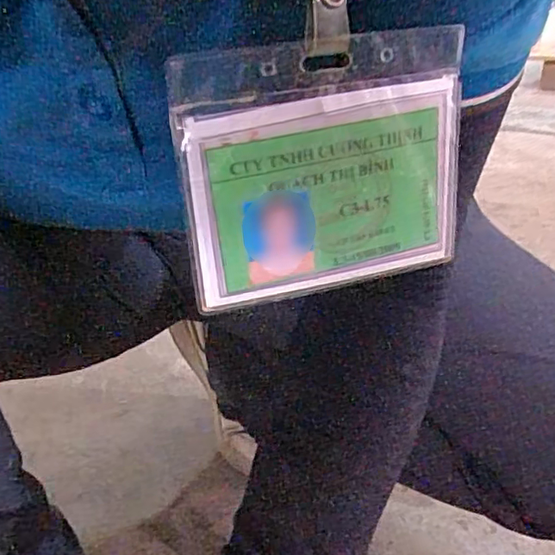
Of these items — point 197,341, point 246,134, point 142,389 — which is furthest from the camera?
point 142,389

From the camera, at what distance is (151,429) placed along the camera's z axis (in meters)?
0.616

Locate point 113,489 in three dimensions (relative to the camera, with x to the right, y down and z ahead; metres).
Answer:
(-0.156, 0.201, 0.538)

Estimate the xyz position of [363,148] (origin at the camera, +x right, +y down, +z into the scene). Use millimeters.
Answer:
(29, -43, 190)

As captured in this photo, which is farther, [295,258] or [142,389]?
[142,389]

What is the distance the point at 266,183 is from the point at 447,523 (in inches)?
16.33

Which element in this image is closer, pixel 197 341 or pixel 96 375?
pixel 197 341

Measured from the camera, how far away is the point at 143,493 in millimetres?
534

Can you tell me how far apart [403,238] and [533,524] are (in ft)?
0.747

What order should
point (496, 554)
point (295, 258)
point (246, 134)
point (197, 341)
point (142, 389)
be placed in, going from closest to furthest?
point (246, 134)
point (295, 258)
point (496, 554)
point (197, 341)
point (142, 389)

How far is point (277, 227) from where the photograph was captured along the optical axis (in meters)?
0.190

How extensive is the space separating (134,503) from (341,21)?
1.570 feet

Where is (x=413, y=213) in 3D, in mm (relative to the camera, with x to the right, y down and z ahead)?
(49, -23, 205)

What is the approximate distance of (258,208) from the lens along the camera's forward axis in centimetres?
18.6

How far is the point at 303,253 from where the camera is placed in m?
0.195

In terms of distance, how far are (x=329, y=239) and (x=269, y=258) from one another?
0.87 inches

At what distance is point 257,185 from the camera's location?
182 mm

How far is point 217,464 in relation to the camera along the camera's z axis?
561 millimetres

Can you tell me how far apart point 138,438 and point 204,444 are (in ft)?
0.254

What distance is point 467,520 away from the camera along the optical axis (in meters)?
0.485

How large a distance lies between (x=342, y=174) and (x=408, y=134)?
27 millimetres

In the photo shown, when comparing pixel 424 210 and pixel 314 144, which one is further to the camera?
pixel 424 210

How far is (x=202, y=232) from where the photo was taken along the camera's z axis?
0.602 ft
